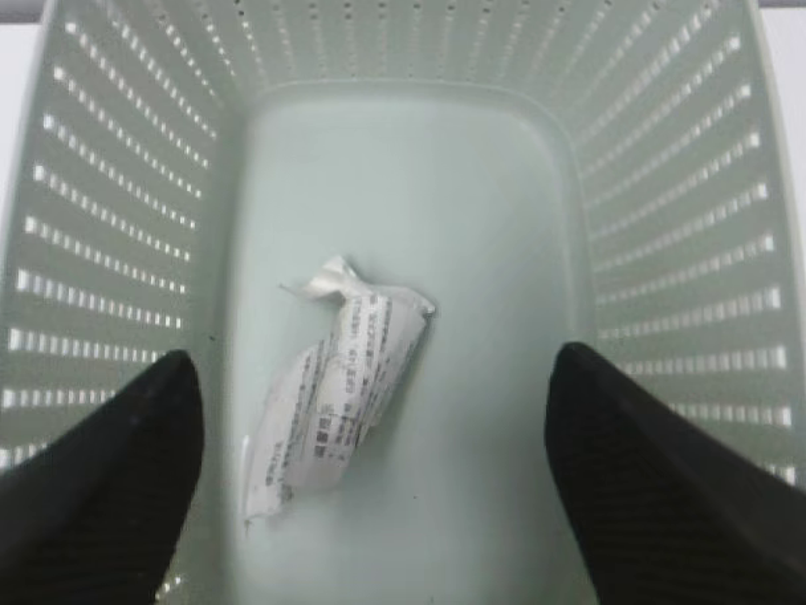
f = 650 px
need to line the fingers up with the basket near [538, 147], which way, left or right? right
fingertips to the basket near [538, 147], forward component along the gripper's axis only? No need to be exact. approx. 107mm
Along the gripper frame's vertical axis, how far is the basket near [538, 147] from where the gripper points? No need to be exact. up by 19mm
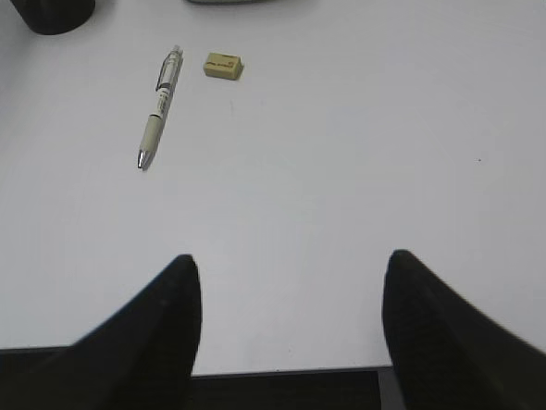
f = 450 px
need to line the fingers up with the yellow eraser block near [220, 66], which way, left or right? left
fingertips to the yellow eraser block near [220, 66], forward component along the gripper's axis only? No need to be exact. approx. 343mm
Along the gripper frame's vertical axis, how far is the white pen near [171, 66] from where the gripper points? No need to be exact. up by 2mm
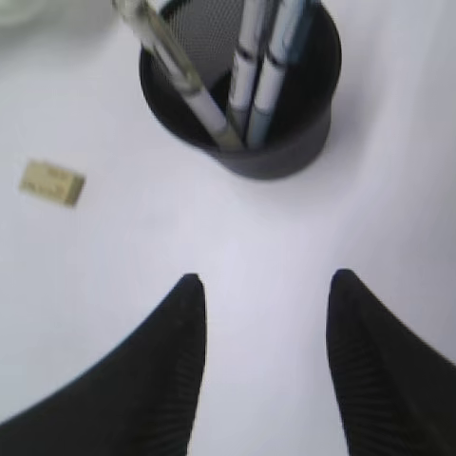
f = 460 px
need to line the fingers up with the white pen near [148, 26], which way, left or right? left
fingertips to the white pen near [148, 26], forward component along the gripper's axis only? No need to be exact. approx. 96mm
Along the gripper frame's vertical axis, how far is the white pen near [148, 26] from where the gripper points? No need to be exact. up by 63mm
